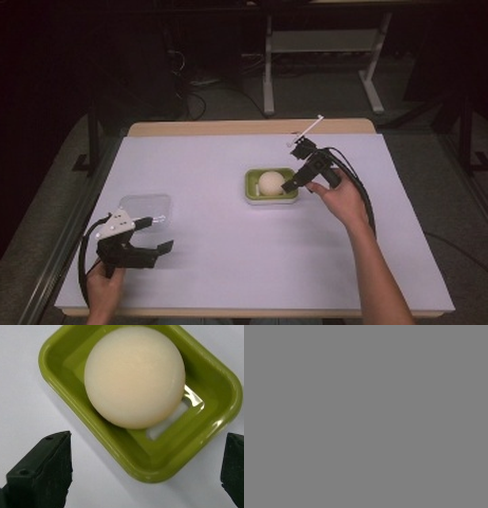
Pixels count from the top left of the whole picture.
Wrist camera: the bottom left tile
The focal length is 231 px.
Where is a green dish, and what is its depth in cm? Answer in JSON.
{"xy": [218, 381], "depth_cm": 15.5}
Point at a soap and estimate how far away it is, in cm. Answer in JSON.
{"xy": [134, 376], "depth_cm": 14.1}
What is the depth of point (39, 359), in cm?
16.3
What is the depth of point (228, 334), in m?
0.184
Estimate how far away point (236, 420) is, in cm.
17.3
